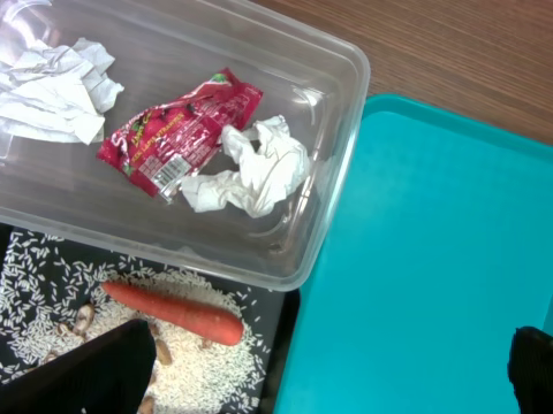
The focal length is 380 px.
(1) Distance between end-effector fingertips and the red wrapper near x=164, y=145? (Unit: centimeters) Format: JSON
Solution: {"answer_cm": 28.3}
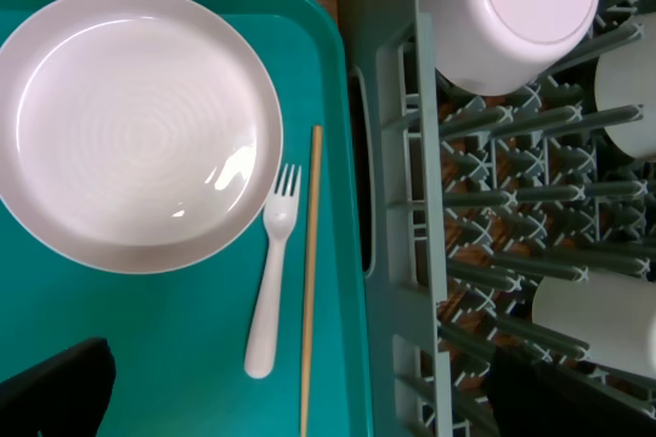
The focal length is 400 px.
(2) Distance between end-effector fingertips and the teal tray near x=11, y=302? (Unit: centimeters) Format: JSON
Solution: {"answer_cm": 25.4}
